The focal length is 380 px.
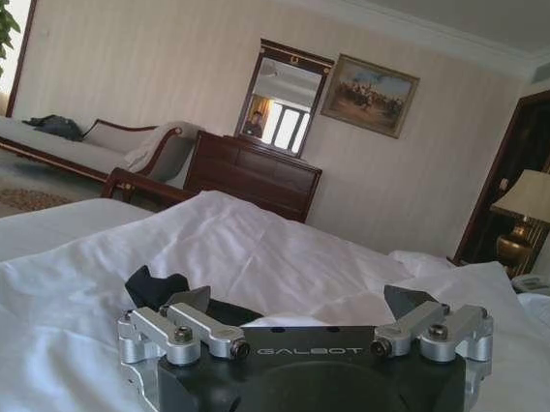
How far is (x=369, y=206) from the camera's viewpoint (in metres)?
3.743

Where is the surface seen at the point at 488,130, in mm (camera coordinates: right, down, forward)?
(2019, -719, 3569)

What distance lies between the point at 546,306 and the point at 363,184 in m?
2.142

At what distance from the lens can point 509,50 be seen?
3.456 m

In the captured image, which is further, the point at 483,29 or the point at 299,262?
the point at 483,29

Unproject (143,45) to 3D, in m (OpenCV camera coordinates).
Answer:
(-1.277, -1.562, 3.710)

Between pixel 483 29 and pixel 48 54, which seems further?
pixel 48 54

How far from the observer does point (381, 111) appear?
142.79 inches

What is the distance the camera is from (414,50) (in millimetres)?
3538

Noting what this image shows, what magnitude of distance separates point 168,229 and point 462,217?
3.340m

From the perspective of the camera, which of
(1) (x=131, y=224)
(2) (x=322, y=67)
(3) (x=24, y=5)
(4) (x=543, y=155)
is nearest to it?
(1) (x=131, y=224)

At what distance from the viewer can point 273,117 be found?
368.7 cm

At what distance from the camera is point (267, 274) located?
1001 millimetres

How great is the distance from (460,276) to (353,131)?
111.76 inches

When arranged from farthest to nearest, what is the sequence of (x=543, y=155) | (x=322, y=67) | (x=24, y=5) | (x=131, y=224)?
(x=24, y=5) → (x=322, y=67) → (x=543, y=155) → (x=131, y=224)

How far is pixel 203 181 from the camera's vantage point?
3.384 metres

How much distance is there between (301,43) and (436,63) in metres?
1.274

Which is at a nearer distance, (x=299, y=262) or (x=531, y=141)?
(x=299, y=262)

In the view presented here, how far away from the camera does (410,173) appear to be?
3.677 meters

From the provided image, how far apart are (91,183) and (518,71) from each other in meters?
4.189

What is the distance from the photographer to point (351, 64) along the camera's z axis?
3.592 m

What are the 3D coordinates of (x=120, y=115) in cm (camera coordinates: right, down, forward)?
(-154.0, -90.4, 380.8)

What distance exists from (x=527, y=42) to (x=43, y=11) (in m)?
4.495
